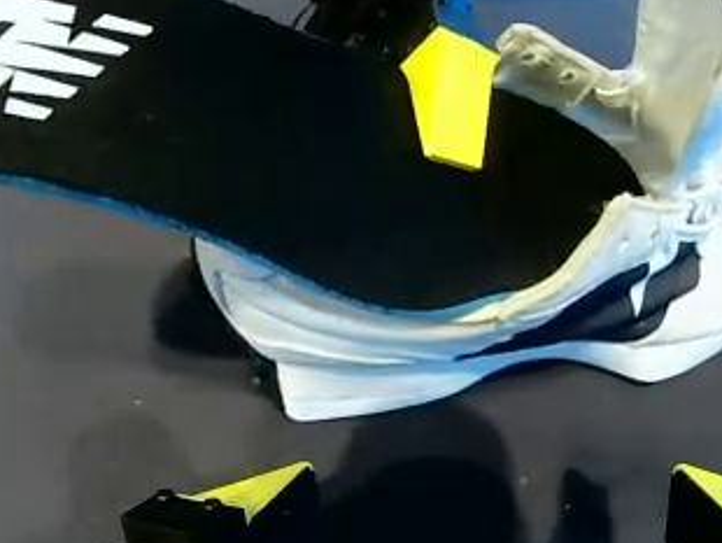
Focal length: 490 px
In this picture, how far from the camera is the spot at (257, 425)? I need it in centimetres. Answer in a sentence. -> From the viewpoint of this photo, the spot at (257, 425) is 20.6 cm away.
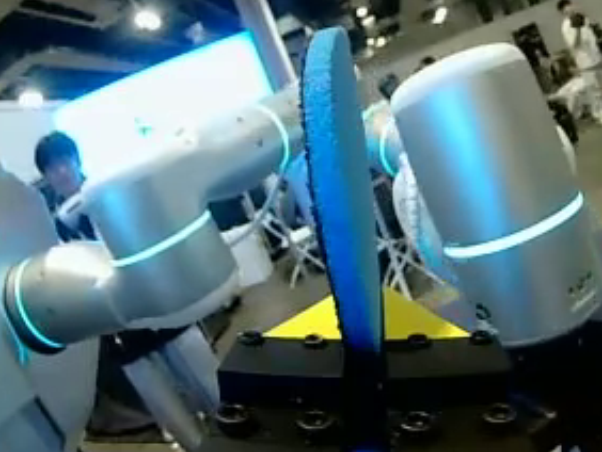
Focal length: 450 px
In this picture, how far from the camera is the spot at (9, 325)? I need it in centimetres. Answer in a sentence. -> From the viewpoint of this photo, the spot at (9, 325) is 46.9 cm away.
